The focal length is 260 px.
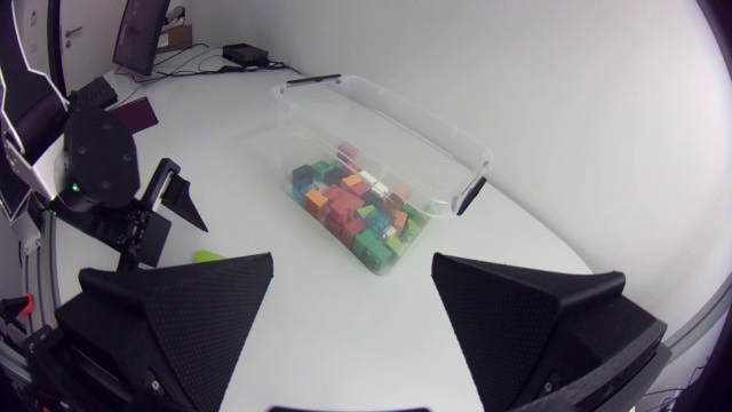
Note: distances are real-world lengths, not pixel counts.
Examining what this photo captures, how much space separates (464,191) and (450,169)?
0.130 metres

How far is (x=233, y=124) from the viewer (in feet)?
1.857

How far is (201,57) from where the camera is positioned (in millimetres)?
961

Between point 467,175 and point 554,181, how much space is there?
1.152 feet

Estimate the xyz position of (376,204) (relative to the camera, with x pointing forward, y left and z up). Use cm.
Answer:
(28.4, -2.3, -1.2)

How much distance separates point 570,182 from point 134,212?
2.582 feet

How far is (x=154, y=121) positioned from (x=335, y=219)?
56.3 centimetres

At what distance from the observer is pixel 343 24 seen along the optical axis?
715 mm

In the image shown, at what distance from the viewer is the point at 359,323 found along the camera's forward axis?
29.4 centimetres

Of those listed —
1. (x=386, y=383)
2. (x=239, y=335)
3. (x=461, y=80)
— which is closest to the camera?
(x=239, y=335)

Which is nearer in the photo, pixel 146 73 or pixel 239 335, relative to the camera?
pixel 239 335

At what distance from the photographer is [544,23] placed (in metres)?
0.360

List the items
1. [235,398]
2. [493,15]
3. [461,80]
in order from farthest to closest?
1. [461,80]
2. [493,15]
3. [235,398]

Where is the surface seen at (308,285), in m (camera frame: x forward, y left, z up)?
(0.319, 0.061, -0.120)

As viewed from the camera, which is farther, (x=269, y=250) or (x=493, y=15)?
(x=493, y=15)

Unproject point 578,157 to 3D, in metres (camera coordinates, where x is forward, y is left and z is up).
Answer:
(0.432, -0.512, 0.082)

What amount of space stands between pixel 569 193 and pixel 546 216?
0.299 feet

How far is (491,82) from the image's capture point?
1.706 ft

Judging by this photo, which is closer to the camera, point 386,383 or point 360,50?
point 386,383

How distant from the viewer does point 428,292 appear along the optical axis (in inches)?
13.59

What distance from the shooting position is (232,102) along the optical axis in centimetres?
64.7

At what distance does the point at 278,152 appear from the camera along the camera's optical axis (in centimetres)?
51.4

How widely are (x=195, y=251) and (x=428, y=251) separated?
0.357m
